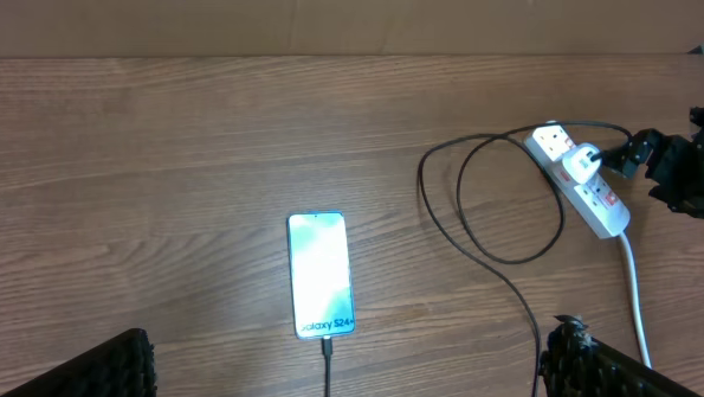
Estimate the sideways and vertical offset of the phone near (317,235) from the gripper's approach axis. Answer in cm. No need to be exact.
left: 3 cm, then down: 18 cm
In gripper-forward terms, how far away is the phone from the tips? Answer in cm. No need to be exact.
37 cm
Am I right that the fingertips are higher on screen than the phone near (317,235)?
no
